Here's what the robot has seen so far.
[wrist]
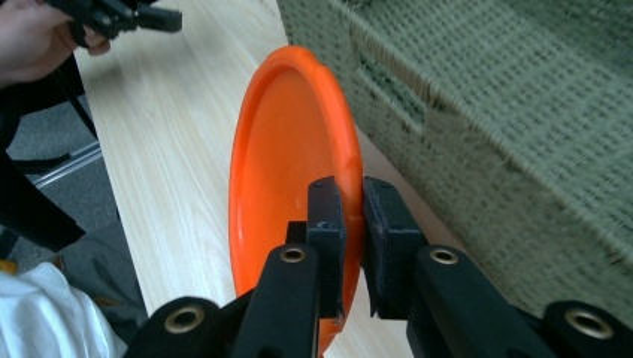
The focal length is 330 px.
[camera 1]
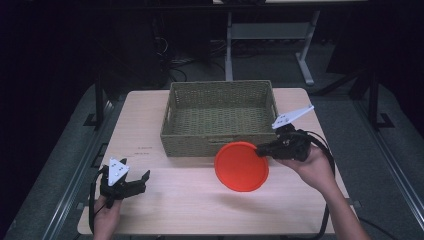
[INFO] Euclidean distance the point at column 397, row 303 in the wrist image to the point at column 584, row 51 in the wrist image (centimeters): 38.2
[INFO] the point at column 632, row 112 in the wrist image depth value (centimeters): 28.5
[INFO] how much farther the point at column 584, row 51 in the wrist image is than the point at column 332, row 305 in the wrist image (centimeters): 24.4
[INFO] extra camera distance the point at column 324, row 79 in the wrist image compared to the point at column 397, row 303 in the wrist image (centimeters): 4.9
